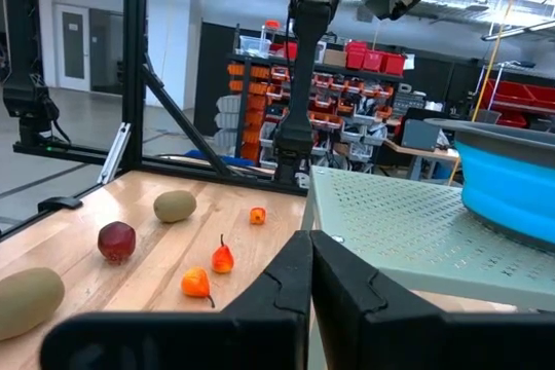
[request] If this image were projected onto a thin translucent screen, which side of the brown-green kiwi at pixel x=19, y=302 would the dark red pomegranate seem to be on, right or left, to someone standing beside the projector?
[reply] Right
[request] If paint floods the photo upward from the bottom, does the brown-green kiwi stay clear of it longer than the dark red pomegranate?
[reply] No
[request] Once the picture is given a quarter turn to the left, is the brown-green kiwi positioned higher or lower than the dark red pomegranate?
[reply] Lower
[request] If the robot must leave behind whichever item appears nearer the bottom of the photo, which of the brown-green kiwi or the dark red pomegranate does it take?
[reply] The dark red pomegranate
